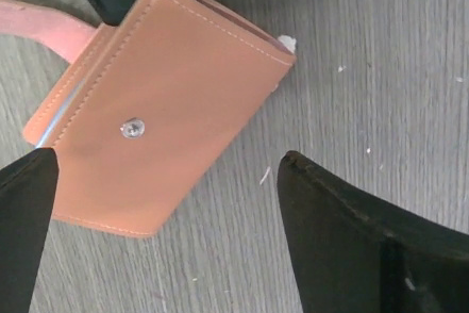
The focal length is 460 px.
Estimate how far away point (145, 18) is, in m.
0.146
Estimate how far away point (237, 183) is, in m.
0.224
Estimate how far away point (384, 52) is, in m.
0.203
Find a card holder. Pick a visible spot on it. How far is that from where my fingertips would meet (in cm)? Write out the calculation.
Where the fingertips would meet: pixel (163, 159), depth ≈ 14.9 cm
Card holder: pixel (167, 82), depth ≈ 16.2 cm
Forward = object depth − fingertip depth = 16.2 − 14.9 = 1.3 cm
Right of the fingertips ≈ 0.1 cm
Down from the fingertips ≈ -2.5 cm
Total distance = √(forward² + right² + down²) = √(1.3² + 0.1² + (-2.5)²) = 2.8 cm
